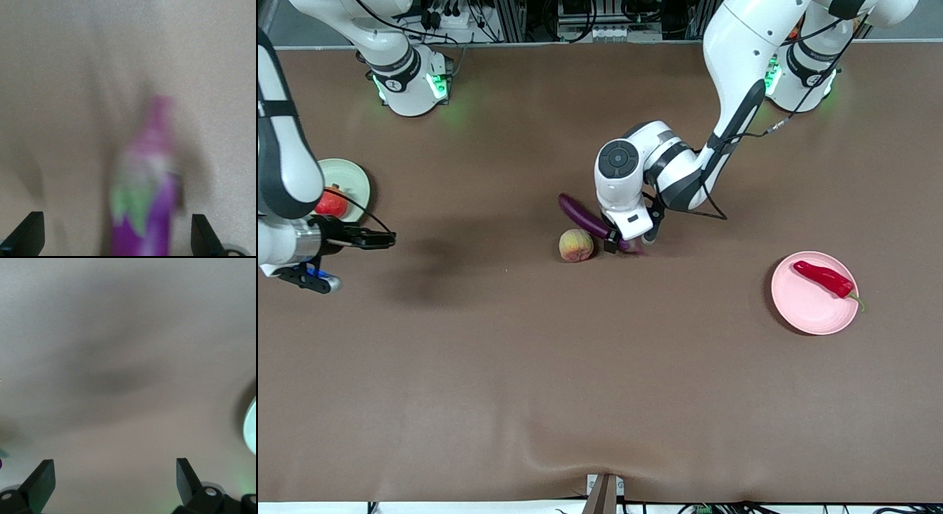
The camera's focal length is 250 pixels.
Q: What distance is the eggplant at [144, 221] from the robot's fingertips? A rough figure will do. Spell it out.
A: Three centimetres.
